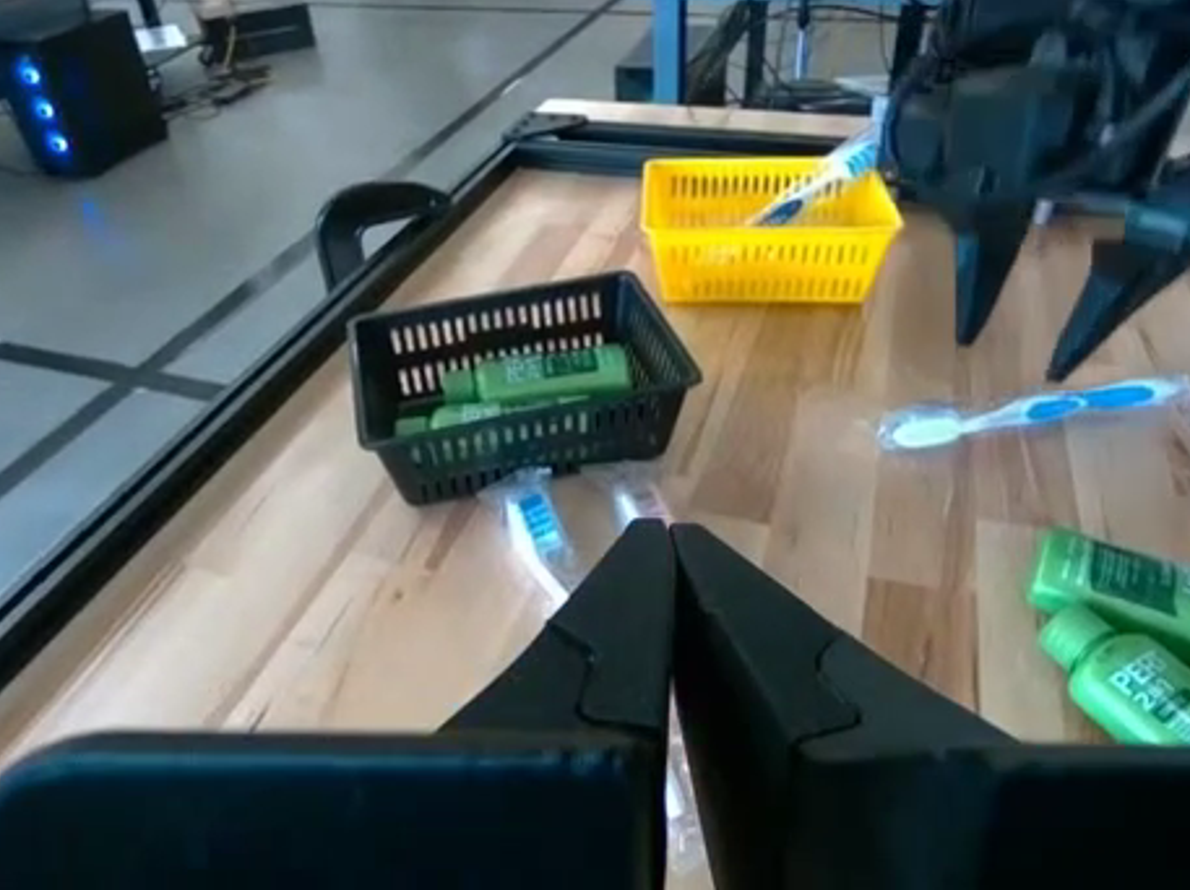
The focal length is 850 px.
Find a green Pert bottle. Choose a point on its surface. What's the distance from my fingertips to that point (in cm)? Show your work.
Where the fingertips would meet: at (667, 577), depth ≈ 11.0 cm
Green Pert bottle: at (527, 378), depth ≈ 44.1 cm
Ahead = object depth - fingertip depth = 44.1 - 11.0 = 33.1 cm
Right of the fingertips ≈ -4.2 cm
Down from the fingertips ≈ -4.6 cm
Distance = √(ahead² + right² + down²) = √(33.1² + (-4.2)² + (-4.6)²) = 33.7 cm
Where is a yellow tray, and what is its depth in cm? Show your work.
Location: (805, 264)
Edges: (644, 231), (899, 231)
Size in the image = 899 - 644 = 255 px
Actual size ≈ 14.8 cm
Depth = focal length · actual size / size in the image = 850 · 14.8 / 255 = 49.3 cm
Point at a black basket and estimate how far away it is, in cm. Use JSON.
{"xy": [568, 316], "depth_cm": 46.9}
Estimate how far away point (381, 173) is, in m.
3.196
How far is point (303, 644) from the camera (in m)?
0.343
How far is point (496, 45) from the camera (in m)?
4.534
